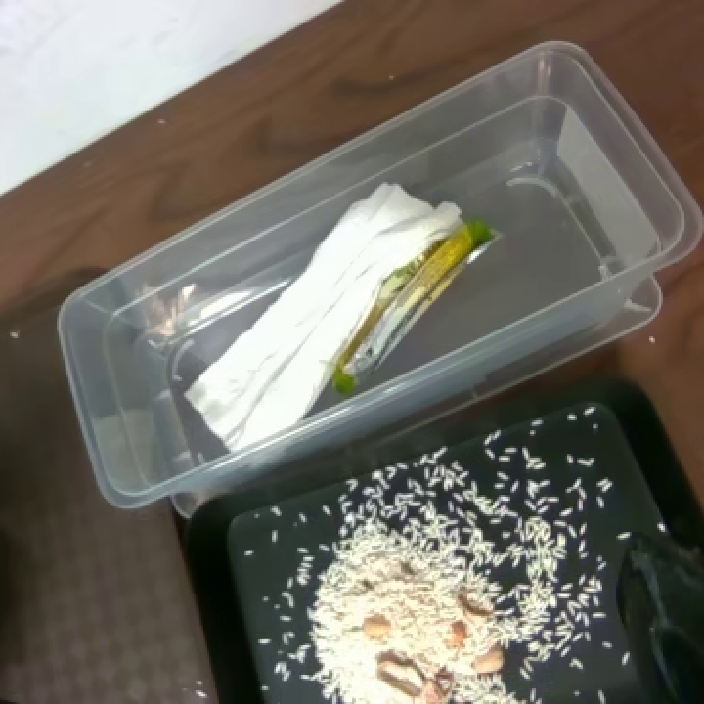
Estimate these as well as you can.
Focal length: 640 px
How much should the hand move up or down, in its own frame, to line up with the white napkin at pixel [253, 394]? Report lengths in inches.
4.9 in down
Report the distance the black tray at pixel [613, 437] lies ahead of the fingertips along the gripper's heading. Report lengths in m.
0.234 m
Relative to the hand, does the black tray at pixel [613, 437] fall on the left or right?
right
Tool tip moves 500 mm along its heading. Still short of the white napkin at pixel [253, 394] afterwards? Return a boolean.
false
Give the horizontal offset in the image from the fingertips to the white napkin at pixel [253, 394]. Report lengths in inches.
1.2 in left
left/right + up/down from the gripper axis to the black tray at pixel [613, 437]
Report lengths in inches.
7.0 in right / 4.8 in down
